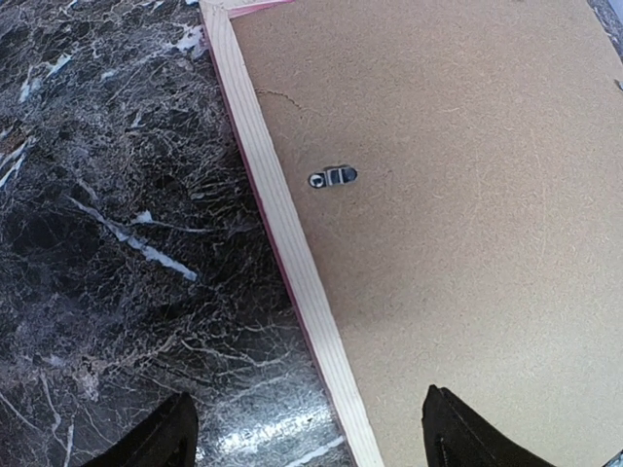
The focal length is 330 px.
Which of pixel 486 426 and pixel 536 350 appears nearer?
pixel 486 426

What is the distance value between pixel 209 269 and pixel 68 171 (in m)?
0.10

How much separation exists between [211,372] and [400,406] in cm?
10.5

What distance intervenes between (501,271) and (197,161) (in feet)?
0.62

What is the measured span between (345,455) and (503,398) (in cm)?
11.1

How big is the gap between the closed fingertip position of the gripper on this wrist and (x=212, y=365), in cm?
8.4

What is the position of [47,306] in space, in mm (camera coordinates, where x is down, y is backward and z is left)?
(40, -144, 142)

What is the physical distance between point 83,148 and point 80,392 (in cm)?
13.7

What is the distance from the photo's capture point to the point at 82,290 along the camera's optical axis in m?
0.15

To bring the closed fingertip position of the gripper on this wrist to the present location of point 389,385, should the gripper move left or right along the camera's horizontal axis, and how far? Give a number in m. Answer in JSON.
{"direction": "right", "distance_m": 0.045}

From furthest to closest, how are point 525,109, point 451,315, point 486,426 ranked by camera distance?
point 525,109 → point 451,315 → point 486,426

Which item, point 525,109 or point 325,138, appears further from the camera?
point 525,109

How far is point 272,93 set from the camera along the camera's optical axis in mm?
167

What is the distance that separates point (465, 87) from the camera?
0.18 meters

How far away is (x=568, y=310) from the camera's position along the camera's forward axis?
0.19 metres

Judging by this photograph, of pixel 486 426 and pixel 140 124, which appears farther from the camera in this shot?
pixel 140 124

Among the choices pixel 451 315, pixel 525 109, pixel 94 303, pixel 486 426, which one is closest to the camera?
pixel 486 426

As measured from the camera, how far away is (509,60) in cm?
19.7

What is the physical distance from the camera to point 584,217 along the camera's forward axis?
200 mm

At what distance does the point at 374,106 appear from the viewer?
174 mm

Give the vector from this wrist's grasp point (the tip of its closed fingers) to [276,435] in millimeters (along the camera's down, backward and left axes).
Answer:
(57, -70, 17)

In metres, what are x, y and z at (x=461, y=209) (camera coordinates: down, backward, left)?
(-0.014, -0.177, -0.091)

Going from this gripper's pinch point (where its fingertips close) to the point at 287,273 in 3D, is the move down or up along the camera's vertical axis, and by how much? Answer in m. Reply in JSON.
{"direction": "up", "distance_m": 0.034}

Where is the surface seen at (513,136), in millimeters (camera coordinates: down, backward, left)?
(-67, -190, -143)

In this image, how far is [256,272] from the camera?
0.552 feet

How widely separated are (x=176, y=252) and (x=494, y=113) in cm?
21.3

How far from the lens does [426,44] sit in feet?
0.60
